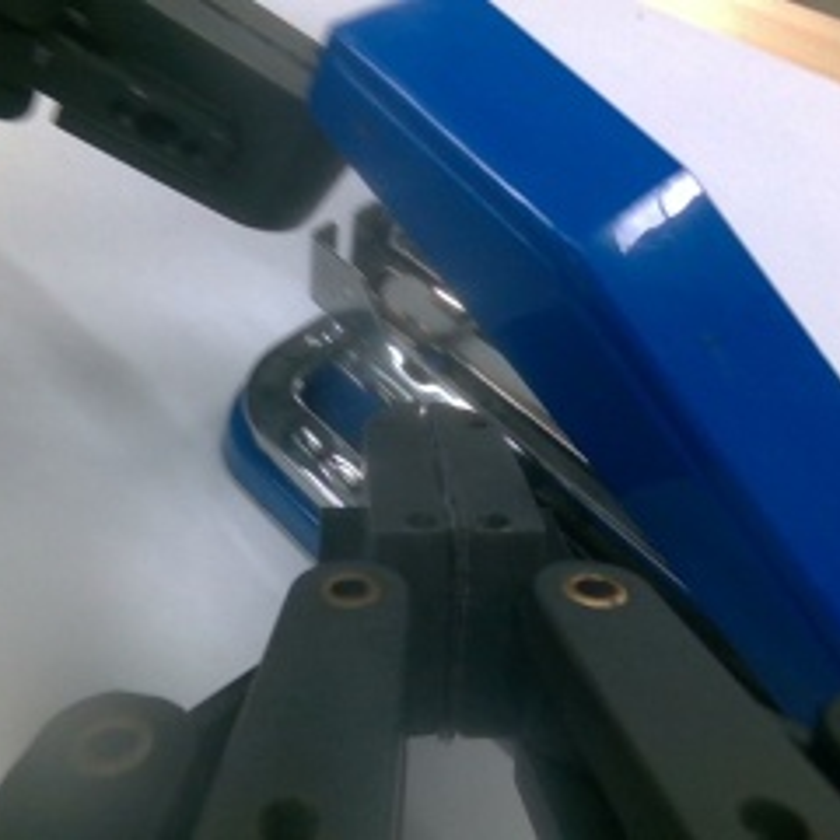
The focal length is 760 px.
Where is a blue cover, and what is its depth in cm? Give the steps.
Position in the image: (561, 218)
Endpoints: (590, 461), (782, 310)
Size in pixels = sqrt((782 - 590)**2 + (461 - 310)**2) = 244 px
True size ~ 2.7 cm
Depth = focal length * true size / size in pixels = 760 * 2.7 / 244 = 8.4 cm
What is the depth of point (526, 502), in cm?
7.5
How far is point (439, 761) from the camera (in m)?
0.109
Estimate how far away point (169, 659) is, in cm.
11.7
